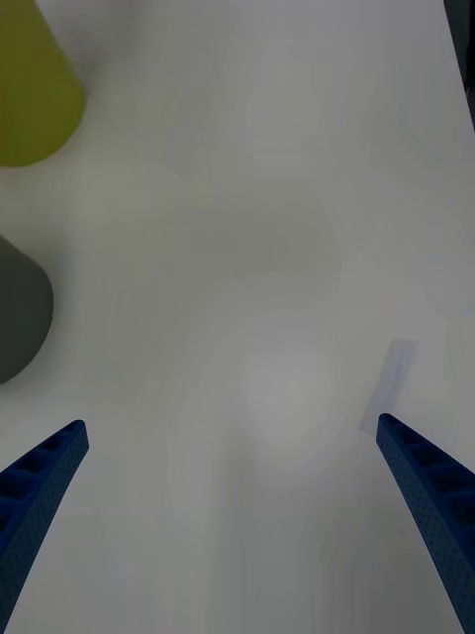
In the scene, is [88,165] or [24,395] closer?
[24,395]

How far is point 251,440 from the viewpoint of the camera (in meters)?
0.335

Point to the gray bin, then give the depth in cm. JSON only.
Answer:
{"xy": [20, 307], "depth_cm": 35.7}

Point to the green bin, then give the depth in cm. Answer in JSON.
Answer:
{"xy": [30, 100], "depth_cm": 41.9}

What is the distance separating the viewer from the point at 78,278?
0.421 meters

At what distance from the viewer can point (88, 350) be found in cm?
39.4

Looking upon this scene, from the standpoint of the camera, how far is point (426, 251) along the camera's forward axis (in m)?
0.355

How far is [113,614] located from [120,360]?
211 millimetres

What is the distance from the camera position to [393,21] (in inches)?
17.40

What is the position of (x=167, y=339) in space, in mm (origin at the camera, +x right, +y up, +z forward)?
(-67, -20, 380)

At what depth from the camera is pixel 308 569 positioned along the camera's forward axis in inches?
11.45

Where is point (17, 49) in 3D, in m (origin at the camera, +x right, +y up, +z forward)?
(-0.212, 0.262, 0.375)

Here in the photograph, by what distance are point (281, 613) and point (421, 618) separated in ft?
0.316

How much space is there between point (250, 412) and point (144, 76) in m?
0.436

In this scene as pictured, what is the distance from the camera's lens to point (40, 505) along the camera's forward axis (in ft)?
0.374

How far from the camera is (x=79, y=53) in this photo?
1.713 ft

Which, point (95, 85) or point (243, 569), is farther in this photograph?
point (95, 85)

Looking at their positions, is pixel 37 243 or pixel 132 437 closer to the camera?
pixel 132 437

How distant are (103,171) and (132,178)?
0.134ft
